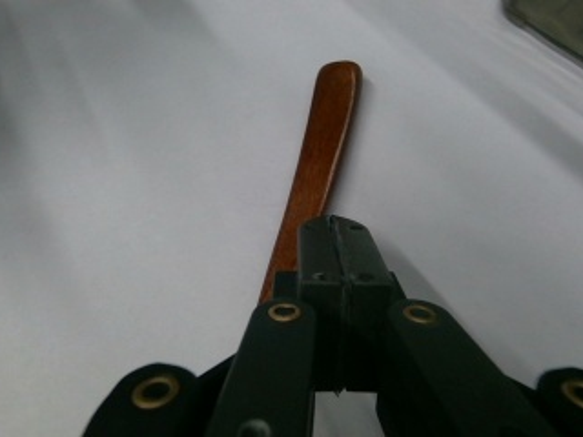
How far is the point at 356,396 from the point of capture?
0.097 metres

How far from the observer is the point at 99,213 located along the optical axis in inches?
5.38

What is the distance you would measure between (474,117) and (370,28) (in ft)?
0.177

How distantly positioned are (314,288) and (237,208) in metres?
0.063

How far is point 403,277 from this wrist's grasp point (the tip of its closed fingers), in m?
0.025

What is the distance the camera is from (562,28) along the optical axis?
0.403ft

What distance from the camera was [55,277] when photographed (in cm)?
12.9

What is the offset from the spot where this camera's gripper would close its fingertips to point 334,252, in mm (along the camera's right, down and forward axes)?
(0, 0, -33)

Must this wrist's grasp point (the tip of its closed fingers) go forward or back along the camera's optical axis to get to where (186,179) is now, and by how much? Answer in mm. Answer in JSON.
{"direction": "forward", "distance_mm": 23}

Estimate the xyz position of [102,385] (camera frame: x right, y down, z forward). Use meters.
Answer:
(-0.054, 0.048, 0.112)

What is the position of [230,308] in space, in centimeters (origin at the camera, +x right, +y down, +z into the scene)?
(-1.8, 2.6, 11.4)

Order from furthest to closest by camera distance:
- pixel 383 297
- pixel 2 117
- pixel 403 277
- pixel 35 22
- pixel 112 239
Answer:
pixel 35 22, pixel 2 117, pixel 112 239, pixel 403 277, pixel 383 297

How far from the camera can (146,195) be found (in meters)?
0.136

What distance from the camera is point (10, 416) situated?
4.45 inches

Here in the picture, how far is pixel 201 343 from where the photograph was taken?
11.2cm

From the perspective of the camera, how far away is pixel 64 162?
5.87 inches

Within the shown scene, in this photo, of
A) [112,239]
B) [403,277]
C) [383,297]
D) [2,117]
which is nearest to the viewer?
[383,297]

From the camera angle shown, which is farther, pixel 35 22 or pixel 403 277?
pixel 35 22

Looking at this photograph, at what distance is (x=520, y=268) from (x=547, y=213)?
1.8 centimetres

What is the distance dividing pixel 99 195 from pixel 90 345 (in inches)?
2.04

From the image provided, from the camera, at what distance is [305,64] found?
5.80 inches

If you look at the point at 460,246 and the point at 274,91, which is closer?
the point at 460,246

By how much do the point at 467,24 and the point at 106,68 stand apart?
14.3cm

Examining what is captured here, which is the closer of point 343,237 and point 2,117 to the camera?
point 343,237

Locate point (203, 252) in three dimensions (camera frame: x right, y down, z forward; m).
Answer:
(-0.027, 0.011, 0.123)

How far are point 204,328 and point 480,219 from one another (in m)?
0.084

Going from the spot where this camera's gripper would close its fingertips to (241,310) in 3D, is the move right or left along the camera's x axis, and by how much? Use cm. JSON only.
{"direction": "left", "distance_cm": 2.3}
